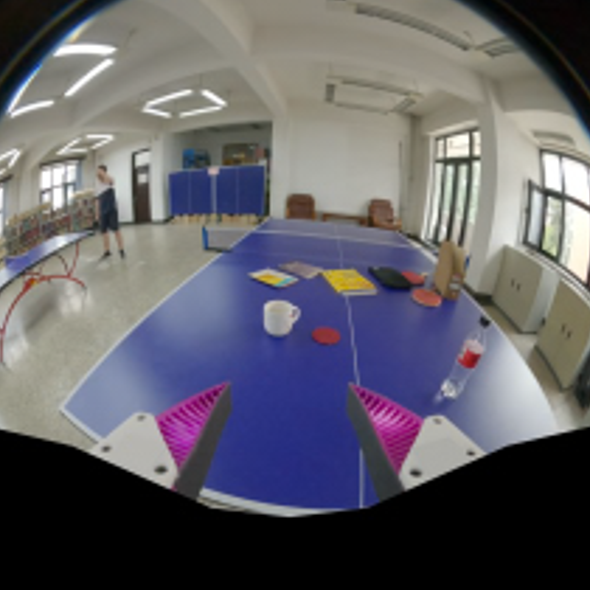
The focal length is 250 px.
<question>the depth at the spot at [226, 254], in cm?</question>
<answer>Roughly 152.9 cm from the viewpoint.</answer>
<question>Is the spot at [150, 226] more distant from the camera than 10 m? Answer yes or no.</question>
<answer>no</answer>
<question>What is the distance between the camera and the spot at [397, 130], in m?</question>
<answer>I'd estimate 5.196 m.</answer>
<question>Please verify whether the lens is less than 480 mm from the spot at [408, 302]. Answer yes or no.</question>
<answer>no</answer>
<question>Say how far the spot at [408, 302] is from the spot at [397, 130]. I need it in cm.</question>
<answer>My estimate is 660.5 cm.</answer>
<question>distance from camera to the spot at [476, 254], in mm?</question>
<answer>It's roughly 2885 mm from the lens.</answer>
